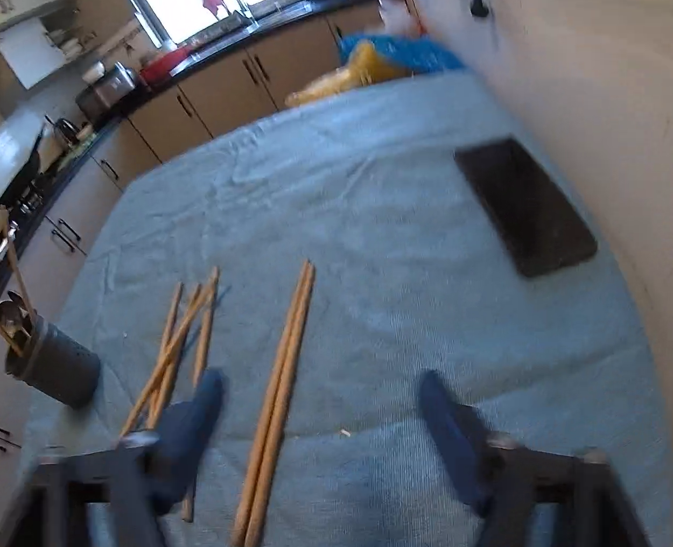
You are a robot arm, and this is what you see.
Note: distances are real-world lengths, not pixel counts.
**Question:** How far is pixel (474, 244) located from pixel (263, 83)?
**Answer:** Roughly 1392 millimetres.

**Question:** How far is pixel (381, 181) located from pixel (497, 146)?
**Answer:** Roughly 131 millimetres.

**Question:** How far is pixel (369, 195) located from pixel (211, 89)?
**Answer:** Roughly 1369 millimetres.

**Question:** Please tell me the depth of pixel (497, 146) as seen from the camera.
**Answer:** Roughly 295 millimetres.

**Question:** I wonder if pixel (474, 244) is further away from the camera than pixel (369, 195). (Y/N)
**Answer:** N.

**Question:** Along the viewing direction, how far away is pixel (211, 89)?
**Answer:** Roughly 1274 millimetres.

